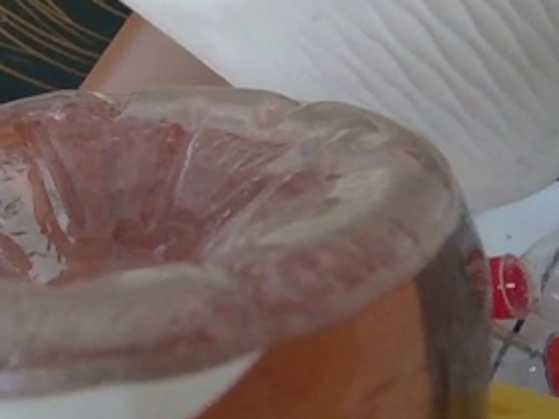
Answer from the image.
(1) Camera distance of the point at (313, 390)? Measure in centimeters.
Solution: 5.2
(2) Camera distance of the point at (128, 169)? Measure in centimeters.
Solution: 8.7
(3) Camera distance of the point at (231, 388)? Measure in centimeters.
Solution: 4.9
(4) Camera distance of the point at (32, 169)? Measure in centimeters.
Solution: 8.6
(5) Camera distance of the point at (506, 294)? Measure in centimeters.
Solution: 42.8
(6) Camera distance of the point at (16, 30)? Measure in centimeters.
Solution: 73.7
